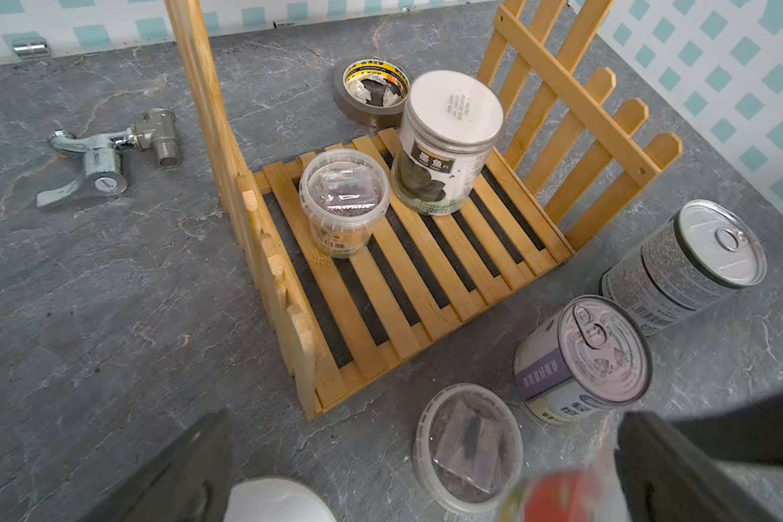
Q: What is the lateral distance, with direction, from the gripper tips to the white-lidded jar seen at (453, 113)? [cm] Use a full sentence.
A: Centering the tool tip on the white-lidded jar seen at (453, 113) calls for a sideways translation of 2.7 centimetres to the right.
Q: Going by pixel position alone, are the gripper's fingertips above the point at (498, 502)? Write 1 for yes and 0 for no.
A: 1.
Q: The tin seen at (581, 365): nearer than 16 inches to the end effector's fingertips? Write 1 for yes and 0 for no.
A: 1
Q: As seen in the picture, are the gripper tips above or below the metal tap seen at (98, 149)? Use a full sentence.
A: In the picture, the gripper tips are below the metal tap seen at (98, 149).
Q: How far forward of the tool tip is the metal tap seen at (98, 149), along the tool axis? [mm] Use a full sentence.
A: Looking down the gripper's axis, the fingertips are behind the metal tap seen at (98, 149) by 270 millimetres.
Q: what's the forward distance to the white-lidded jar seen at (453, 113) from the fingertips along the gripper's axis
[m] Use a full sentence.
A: To be level with the white-lidded jar seen at (453, 113), the gripper must still advance 0.266 metres.
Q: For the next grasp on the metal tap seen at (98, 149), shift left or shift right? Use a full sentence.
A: Measured against the claw, the metal tap seen at (98, 149) lies left.
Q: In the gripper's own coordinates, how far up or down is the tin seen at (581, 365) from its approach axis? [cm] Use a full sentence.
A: The up/down offset of the tin seen at (581, 365) from the tool axis, in the tool frame, is 13.0 centimetres down.
